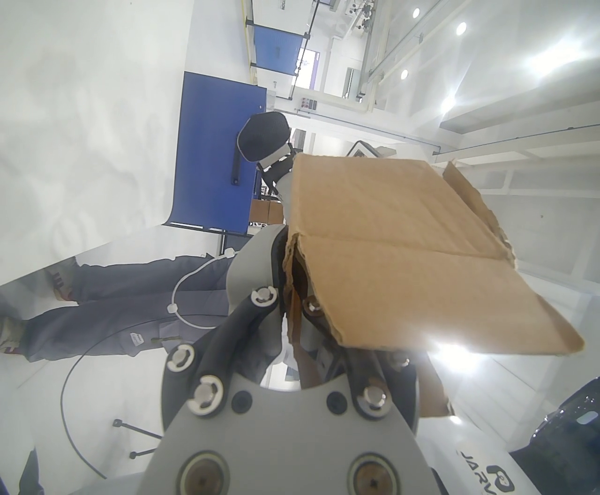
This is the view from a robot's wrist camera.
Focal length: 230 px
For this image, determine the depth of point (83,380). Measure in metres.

I'd estimate 1.23 m.

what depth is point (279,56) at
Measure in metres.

4.20 m.

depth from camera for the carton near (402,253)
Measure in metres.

Looks like 0.10 m.

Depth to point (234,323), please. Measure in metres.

Depth: 0.08 m.

